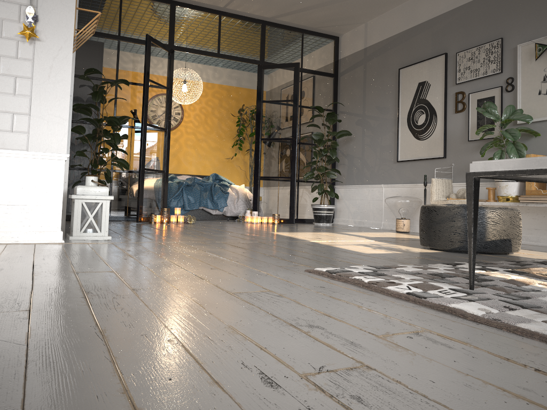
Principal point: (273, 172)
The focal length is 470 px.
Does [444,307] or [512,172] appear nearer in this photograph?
[444,307]

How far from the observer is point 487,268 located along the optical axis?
240 centimetres

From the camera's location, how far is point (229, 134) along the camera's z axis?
9560 millimetres

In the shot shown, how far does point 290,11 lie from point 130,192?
10.9 feet

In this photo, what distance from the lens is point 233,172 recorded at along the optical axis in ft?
31.4

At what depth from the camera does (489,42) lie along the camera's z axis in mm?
4985

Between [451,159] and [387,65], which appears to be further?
[387,65]

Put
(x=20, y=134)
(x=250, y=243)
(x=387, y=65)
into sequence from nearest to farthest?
(x=20, y=134) < (x=250, y=243) < (x=387, y=65)

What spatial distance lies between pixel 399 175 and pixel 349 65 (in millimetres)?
2116

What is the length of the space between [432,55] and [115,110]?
401 centimetres

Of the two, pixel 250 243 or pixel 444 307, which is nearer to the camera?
pixel 444 307

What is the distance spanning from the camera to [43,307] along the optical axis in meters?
1.37

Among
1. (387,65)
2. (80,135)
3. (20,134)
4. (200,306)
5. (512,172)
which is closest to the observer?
(200,306)

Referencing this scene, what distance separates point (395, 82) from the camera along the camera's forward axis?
249 inches

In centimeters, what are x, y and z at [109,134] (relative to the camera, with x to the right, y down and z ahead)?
(-195, -46, 561)

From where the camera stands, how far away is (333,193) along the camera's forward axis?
6.78 metres

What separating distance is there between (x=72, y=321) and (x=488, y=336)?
42.4 inches

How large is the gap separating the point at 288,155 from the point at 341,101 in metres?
1.42

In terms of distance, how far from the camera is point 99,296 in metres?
1.54

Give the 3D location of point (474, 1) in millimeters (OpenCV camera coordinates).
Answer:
(2219, -1886, 5215)

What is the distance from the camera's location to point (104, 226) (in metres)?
3.49

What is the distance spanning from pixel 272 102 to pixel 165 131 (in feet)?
5.27

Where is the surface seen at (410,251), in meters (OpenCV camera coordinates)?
(0.98, 0.56, 3.37)
